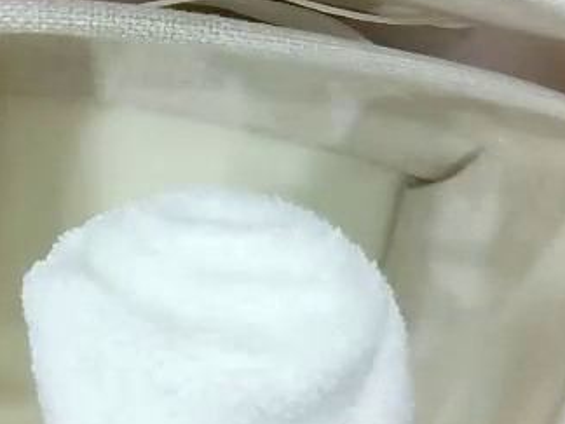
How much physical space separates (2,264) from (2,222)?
18 mm

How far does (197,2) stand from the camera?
23.2 centimetres

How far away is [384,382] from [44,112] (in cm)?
17.6

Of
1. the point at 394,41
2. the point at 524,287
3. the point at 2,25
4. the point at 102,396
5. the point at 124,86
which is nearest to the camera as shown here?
the point at 102,396

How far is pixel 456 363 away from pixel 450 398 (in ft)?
0.051

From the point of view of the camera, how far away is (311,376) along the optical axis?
0.299ft

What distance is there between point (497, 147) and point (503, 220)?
0.101 feet

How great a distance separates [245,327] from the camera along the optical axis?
94mm

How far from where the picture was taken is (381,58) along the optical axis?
5.56 inches

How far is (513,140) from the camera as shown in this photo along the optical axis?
22.2 centimetres

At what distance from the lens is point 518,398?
23.2 centimetres

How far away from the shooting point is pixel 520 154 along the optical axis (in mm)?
225

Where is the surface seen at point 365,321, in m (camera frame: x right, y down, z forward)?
(0.013, 0.017, 0.100)

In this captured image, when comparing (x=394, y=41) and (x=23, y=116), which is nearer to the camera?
(x=23, y=116)

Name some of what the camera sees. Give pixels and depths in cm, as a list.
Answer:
- white towel [220,388]: 8.7 cm

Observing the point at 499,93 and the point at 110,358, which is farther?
the point at 499,93

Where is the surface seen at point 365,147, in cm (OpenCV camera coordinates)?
(3.3, -2.6, 25.2)

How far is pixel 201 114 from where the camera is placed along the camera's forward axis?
234 millimetres
